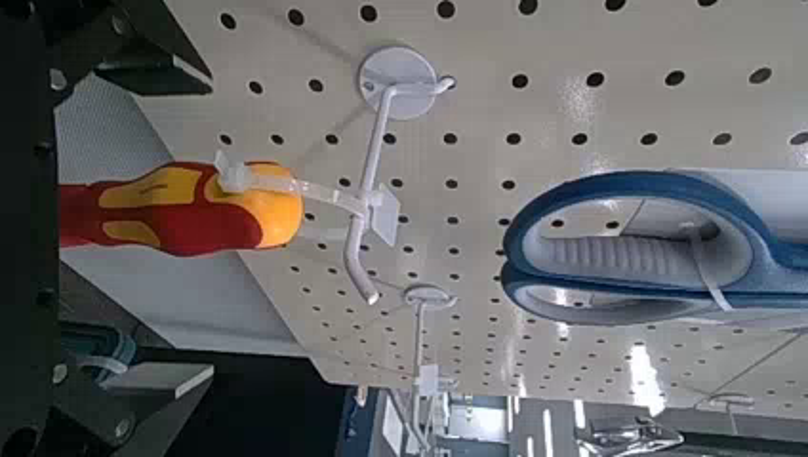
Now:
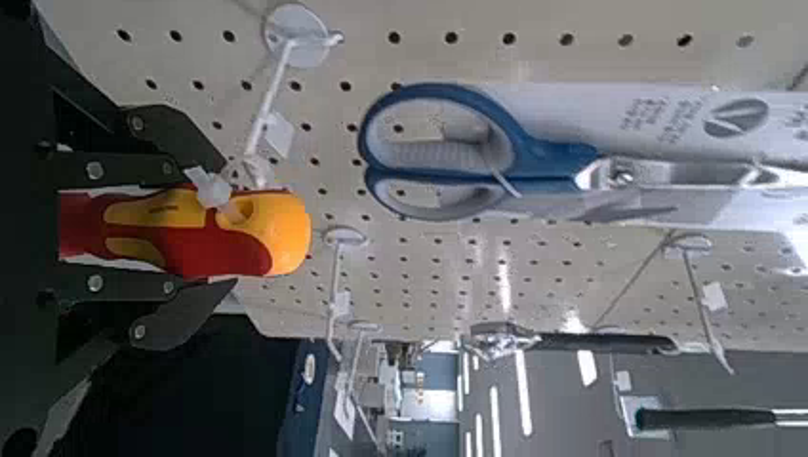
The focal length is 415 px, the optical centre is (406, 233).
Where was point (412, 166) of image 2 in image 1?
[582, 273]
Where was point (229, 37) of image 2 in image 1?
[316, 86]
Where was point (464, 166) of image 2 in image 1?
[662, 276]
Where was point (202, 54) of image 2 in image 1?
[286, 106]
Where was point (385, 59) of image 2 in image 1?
[507, 107]
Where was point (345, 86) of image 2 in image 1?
[450, 139]
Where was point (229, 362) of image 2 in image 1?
[284, 383]
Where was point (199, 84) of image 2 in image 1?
[278, 138]
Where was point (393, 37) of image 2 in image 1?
[519, 80]
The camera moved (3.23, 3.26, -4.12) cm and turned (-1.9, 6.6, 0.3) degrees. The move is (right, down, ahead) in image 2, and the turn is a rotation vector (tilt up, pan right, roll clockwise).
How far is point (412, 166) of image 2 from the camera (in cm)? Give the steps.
In image 1: (582, 273)
Lens distortion: small
Without the rotation = (582, 273) rotated by (1.9, -6.6, -0.3) degrees = (528, 257)
Disparity in x = 528 - 412 = 116 px
Pixels from centre = 528 - 406 = 122 px
Depth = (focal length * move right - pixels from centre * move ahead) / disparity = (415 * 3.23 - 122 * (-4.12)) / 116 = (1340.45 - (-502.64)) / 116 = 1843.09 / 116 = 15.9 cm
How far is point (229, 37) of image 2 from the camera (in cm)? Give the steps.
In image 1: (316, 86)
Lens distortion: small
Without the rotation = (316, 86) rotated by (1.9, -6.6, -0.3) degrees = (262, 66)
Disparity in x = 262 - 229 = 33 px
Pixels from centre = 262 - 406 = -144 px
Depth = (focal length * move right - pixels from centre * move ahead) / disparity = (415 * 3.23 - (-144) * (-4.12)) / 33 = (1340.45 - 593.28) / 33 = 747.17 / 33 = 22.6 cm
